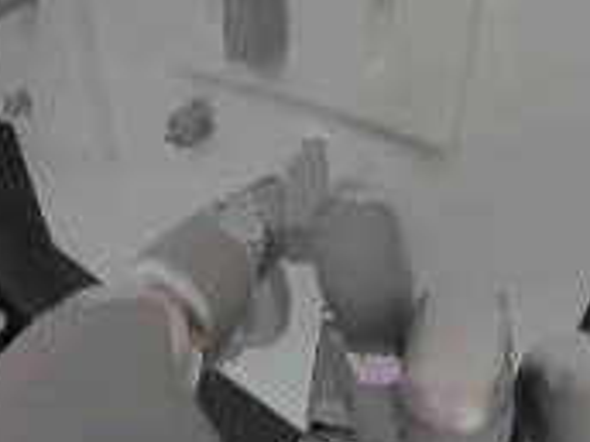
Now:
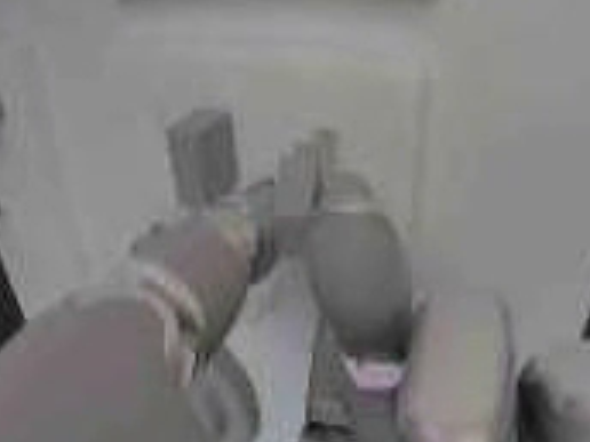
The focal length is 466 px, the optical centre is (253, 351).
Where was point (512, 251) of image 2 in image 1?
[565, 123]
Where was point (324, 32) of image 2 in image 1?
out of view
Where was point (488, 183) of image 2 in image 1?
[543, 50]
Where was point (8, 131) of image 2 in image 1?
[42, 12]
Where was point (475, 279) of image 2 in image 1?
[525, 151]
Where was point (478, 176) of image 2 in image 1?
[533, 42]
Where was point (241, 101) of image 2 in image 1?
out of view
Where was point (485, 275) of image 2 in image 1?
[536, 148]
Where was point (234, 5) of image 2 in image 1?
out of view
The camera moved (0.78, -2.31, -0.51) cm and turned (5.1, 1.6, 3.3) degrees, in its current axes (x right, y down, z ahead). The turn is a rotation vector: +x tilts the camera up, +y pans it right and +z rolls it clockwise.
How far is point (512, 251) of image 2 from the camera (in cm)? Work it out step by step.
Match in image 1: (565, 123)
Lens distortion: too large to triangulate
Estimated depth ≈ 11.6 cm
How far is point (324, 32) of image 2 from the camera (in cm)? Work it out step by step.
Match in image 1: out of view, so can't triangulate
Estimated depth ≈ 11.7 cm
